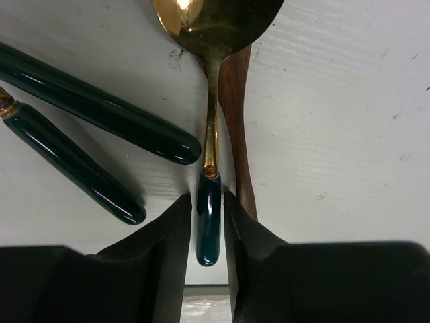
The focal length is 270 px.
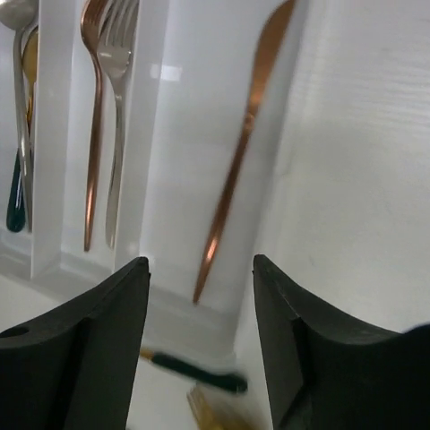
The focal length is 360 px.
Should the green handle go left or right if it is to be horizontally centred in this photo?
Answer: Right.
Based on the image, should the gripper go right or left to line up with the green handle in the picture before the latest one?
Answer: Left.
